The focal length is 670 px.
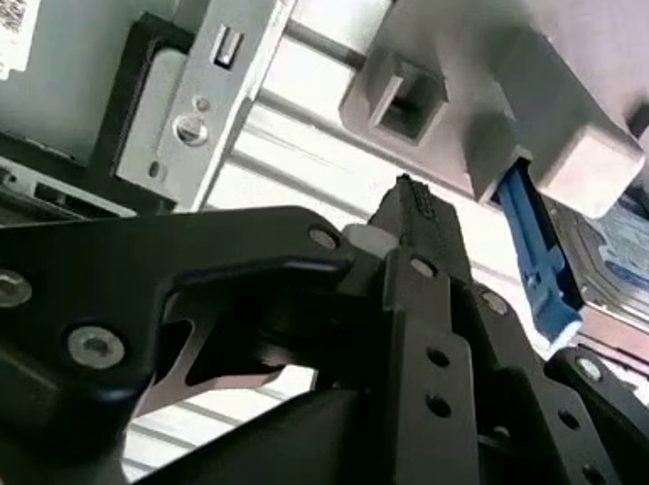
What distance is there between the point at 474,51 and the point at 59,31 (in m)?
0.210

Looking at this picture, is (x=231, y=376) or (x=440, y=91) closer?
(x=231, y=376)

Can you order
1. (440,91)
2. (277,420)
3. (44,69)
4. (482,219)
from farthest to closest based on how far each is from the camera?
(482,219) > (440,91) > (44,69) > (277,420)

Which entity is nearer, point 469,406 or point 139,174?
point 469,406

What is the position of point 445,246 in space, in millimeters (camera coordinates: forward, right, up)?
(141, 26, -1)

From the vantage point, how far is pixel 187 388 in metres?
0.107

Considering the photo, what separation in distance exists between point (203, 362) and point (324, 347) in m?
0.020

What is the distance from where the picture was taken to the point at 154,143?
7.79 inches

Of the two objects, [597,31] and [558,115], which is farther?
[597,31]

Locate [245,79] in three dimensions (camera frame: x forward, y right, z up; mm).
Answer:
(186, -21, 44)

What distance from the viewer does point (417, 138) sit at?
1.065 feet

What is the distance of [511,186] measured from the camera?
1.069 feet

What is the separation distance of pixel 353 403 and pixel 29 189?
0.157 m

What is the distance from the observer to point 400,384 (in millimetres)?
86

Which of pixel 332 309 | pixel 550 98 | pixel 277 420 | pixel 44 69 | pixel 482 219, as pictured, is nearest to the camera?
pixel 277 420

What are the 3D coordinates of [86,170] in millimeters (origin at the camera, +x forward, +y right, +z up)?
(205, -71, 21)

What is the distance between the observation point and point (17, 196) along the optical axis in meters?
0.212

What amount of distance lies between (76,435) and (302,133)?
0.309 meters

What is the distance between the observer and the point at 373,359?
0.102m

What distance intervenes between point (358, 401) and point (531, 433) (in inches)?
1.00

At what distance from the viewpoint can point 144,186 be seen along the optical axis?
0.672 feet

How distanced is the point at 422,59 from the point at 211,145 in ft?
0.590

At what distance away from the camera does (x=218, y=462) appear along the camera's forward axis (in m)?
0.074
